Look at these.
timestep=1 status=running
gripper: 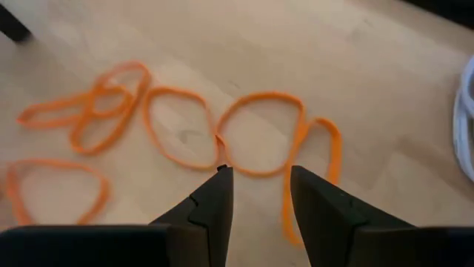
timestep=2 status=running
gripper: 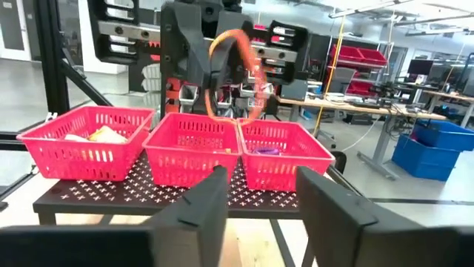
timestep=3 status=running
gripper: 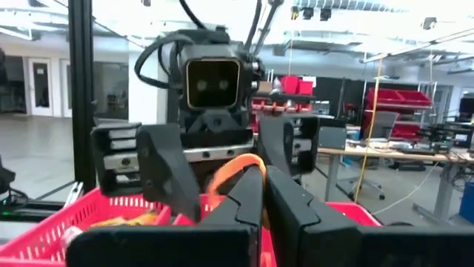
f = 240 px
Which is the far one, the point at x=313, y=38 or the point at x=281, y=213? the point at x=313, y=38
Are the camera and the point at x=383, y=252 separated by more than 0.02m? yes
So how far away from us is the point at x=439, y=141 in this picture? 2.612m
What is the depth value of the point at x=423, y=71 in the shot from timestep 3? 4.701m
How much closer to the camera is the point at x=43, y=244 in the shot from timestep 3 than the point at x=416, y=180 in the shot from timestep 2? 2.492m
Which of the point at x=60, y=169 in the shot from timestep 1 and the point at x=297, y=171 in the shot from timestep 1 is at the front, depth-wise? the point at x=297, y=171 in the shot from timestep 1
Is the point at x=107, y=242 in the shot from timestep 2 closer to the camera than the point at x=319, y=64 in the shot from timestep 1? yes
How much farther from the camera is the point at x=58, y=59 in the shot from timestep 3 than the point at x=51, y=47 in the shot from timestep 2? 4.090m
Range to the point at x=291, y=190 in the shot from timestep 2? 0.314m
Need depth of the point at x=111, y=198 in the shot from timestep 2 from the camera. 0.261m
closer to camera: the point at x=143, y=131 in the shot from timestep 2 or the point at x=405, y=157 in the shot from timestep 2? the point at x=143, y=131 in the shot from timestep 2
